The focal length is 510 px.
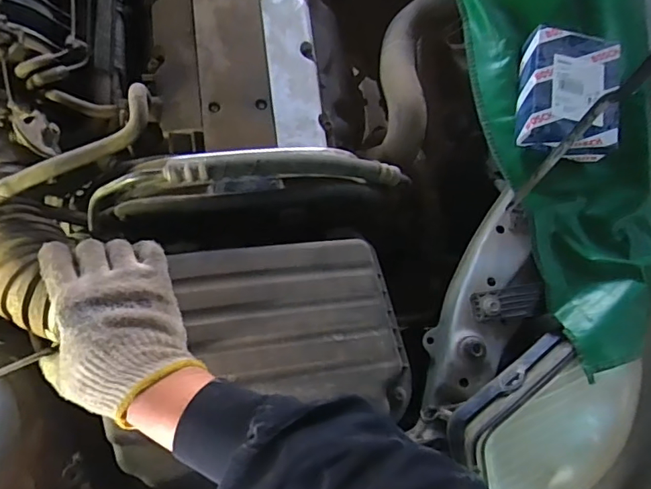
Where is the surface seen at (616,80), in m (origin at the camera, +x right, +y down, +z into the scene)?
(0.331, -0.186, 0.577)

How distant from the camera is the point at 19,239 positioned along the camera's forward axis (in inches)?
18.67

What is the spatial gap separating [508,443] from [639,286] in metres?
0.247

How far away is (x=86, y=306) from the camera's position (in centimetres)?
40.5

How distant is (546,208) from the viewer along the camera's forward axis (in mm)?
564

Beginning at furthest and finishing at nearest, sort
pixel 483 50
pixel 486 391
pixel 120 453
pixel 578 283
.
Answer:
pixel 483 50
pixel 578 283
pixel 486 391
pixel 120 453

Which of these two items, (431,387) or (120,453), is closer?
(120,453)

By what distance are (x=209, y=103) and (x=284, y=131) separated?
8.9cm

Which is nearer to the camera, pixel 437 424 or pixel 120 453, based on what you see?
pixel 120 453

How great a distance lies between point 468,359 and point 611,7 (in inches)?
18.73

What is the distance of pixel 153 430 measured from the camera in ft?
1.233

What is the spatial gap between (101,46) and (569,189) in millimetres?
562

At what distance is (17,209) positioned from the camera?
51.1 cm

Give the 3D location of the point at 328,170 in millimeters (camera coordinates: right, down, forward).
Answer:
(3, -76, 521)

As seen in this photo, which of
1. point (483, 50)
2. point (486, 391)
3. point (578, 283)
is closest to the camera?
point (486, 391)

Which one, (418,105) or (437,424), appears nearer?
(437,424)

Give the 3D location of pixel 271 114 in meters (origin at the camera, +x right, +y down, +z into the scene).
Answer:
(-0.060, -0.145, 0.565)

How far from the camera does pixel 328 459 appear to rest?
1.034 ft

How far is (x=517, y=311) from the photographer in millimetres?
542

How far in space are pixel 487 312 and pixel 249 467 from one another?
0.303 meters

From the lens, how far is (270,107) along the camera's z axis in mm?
568

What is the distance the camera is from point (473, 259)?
56.0 centimetres

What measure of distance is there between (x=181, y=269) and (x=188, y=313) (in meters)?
0.042
